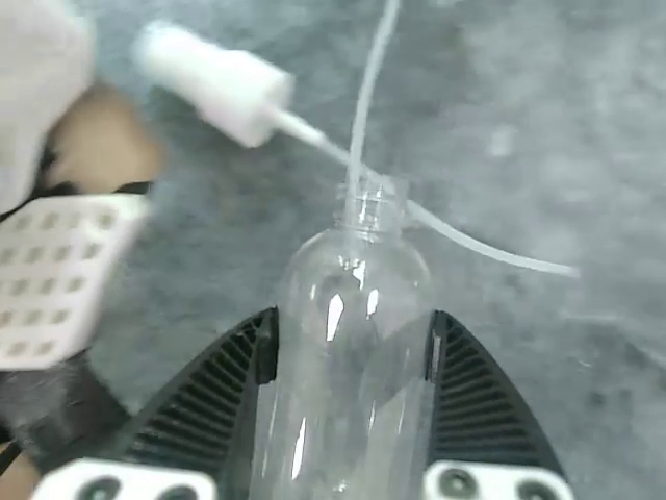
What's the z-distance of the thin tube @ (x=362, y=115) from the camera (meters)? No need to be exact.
It's roughly 0.15m from the lens.
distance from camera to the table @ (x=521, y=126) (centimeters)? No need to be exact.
It's 15cm away.
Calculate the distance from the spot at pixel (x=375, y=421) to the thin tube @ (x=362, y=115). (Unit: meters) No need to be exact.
Best guess: 0.10m.
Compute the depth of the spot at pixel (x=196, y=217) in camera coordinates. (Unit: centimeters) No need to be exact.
It's roughly 16cm from the lens.
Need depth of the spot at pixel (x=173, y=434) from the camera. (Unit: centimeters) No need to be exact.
Close to 9cm.
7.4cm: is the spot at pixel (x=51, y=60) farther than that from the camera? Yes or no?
yes
